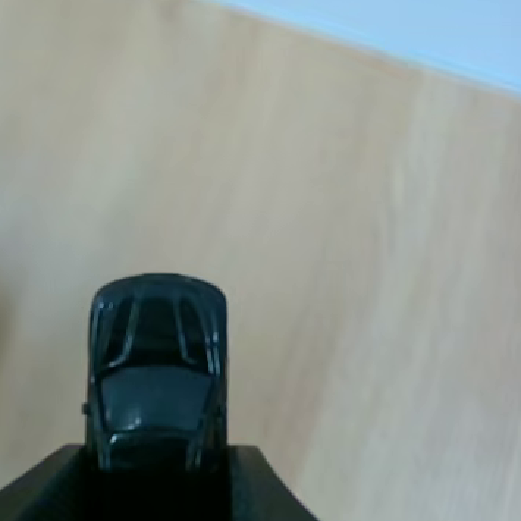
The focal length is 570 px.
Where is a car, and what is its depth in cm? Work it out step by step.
Position in the image: (156, 382)
Opposite edges: (87, 454), (225, 453)
Size in pixels = √((225 - 87)² + (454 - 453)²) = 138 px
True size ≈ 2.6 cm
Distance from the camera = focal length × true size / size in pixels = 570 × 2.6 / 138 = 10.7 cm
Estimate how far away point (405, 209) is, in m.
0.260
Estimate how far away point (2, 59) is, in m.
0.278
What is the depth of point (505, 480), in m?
0.234
